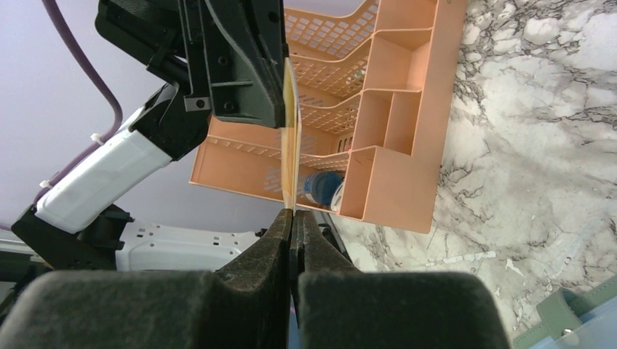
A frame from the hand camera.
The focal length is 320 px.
Query: The surface at 287,212 is how far from the camera (centimeters)? Round it.
Result: 13 cm.
Query: The surface at 580,211 is how far from the camera (centimeters)? Round it.
Result: 22 cm.
Query: The surface at 183,226 is how far from the camera (centimeters)? Round it.
Result: 76 cm.
Query: The surface at 231,73 is how far from the camera (centimeters)? Round it.
Result: 21 cm.
